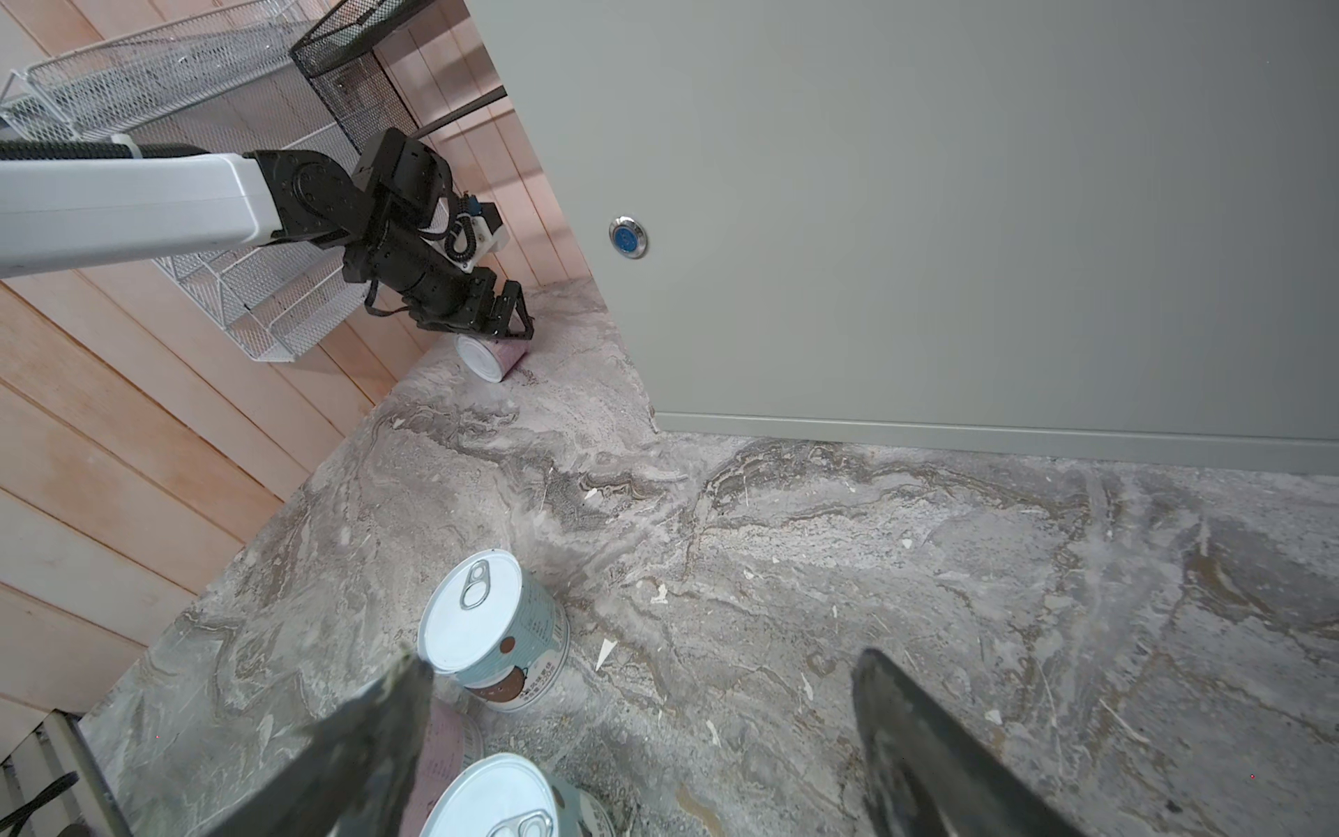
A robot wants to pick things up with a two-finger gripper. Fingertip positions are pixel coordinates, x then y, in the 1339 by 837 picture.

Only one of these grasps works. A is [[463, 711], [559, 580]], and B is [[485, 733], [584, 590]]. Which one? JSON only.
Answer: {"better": "A", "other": "slips"}

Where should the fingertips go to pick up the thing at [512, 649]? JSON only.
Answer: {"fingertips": [[451, 693], [543, 565]]}

